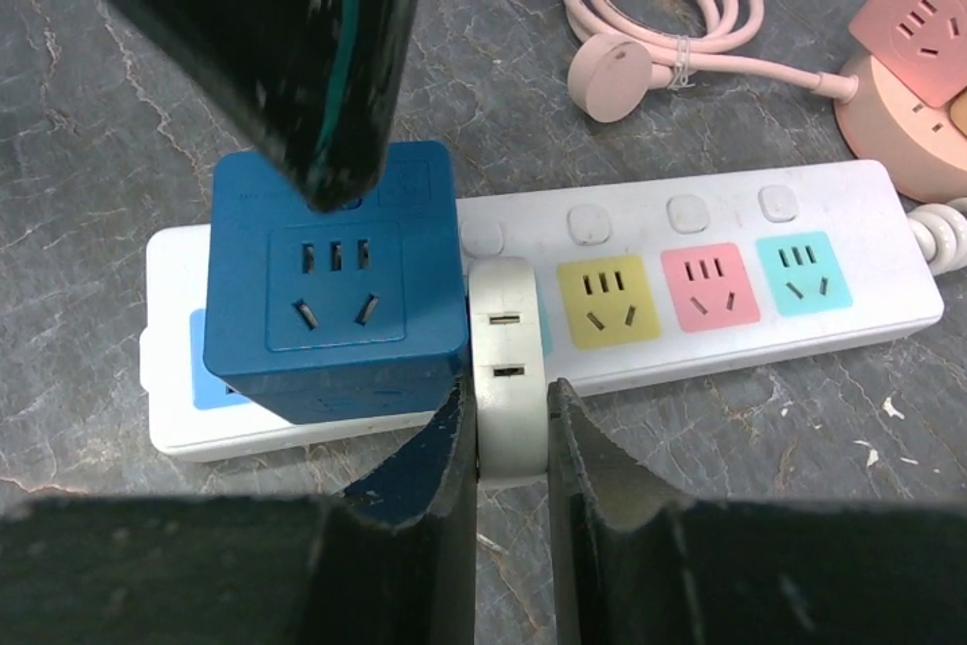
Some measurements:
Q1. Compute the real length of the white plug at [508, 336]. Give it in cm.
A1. 5.4

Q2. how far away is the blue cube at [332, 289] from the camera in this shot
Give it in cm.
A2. 13.5

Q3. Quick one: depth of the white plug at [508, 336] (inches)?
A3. 5.3

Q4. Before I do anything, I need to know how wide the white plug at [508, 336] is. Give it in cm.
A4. 1.6

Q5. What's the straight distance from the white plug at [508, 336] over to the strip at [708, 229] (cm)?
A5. 12.9

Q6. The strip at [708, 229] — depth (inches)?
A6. 9.1

